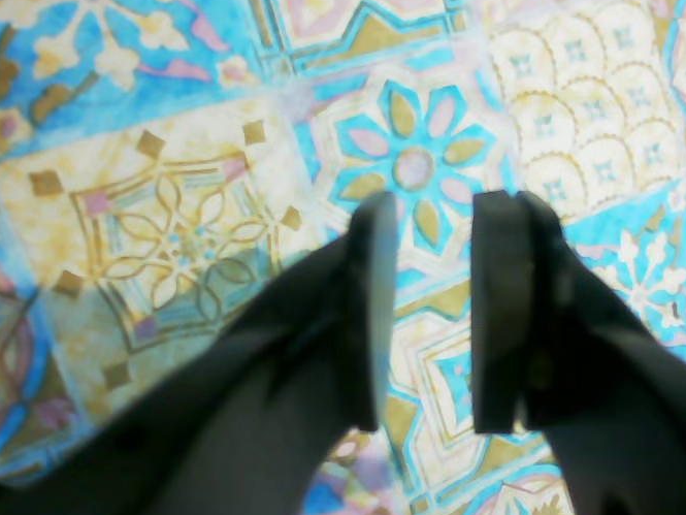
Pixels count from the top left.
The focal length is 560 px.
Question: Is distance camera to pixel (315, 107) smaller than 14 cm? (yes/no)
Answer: No.

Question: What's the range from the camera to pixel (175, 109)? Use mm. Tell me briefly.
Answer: Pixel (175, 109) lies at roughly 210 mm from the camera.

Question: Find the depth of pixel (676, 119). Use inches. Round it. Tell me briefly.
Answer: The z-distance from the camera to pixel (676, 119) is 10 in.

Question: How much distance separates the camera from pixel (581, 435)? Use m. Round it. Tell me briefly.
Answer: Pixel (581, 435) has a depth from the camera of 0.08 m.

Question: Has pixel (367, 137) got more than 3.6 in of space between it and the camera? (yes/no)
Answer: Yes.

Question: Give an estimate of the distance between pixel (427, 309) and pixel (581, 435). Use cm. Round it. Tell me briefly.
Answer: The straight-line distance between pixel (427, 309) and pixel (581, 435) is 14 cm.

